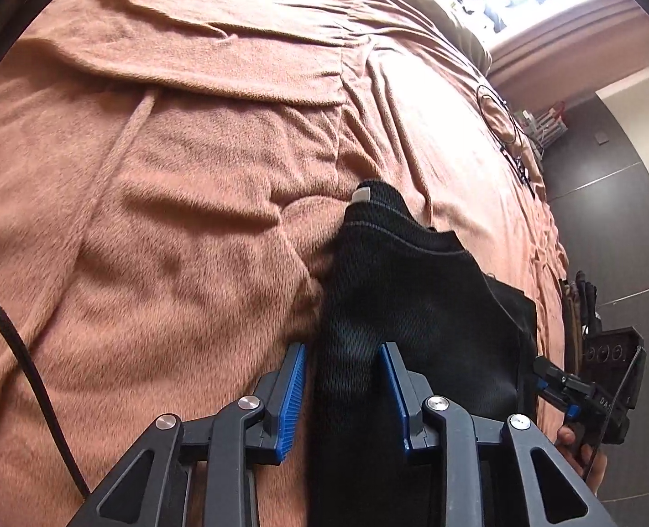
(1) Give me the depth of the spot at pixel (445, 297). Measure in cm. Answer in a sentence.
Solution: Along the camera's viewing axis, the spot at pixel (445, 297) is 14.6 cm out.
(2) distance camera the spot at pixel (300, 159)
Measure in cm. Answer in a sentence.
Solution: From the viewpoint of this photo, the spot at pixel (300, 159) is 14.4 cm away.
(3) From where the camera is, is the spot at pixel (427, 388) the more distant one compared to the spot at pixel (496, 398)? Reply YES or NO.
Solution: NO
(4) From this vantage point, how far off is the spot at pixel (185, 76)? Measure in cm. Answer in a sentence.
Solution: The depth of the spot at pixel (185, 76) is 10.7 cm.
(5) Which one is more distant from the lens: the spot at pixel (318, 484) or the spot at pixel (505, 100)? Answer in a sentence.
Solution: Ranking the spot at pixel (318, 484) and the spot at pixel (505, 100) by depth, the farther comes out as the spot at pixel (505, 100).
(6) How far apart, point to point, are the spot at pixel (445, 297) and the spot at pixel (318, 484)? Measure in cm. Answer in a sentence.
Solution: The spot at pixel (445, 297) and the spot at pixel (318, 484) are 11.6 cm apart.
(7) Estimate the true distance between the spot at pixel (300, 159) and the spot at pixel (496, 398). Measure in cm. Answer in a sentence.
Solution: The actual distance between the spot at pixel (300, 159) and the spot at pixel (496, 398) is close to 20.5 cm.
